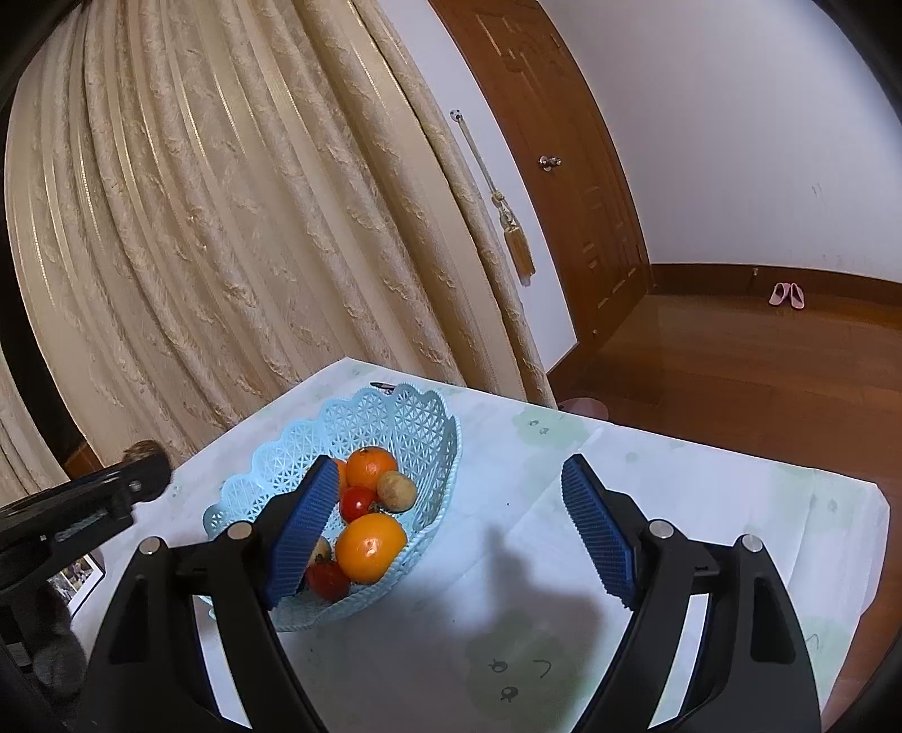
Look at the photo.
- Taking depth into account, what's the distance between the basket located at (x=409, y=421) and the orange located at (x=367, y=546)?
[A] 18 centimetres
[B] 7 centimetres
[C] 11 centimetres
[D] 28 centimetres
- C
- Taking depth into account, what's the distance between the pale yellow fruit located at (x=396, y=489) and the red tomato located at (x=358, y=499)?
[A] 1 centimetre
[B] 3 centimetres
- B
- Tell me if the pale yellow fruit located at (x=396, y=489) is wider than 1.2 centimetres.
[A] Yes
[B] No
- A
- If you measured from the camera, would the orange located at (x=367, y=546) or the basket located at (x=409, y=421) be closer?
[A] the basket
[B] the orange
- B
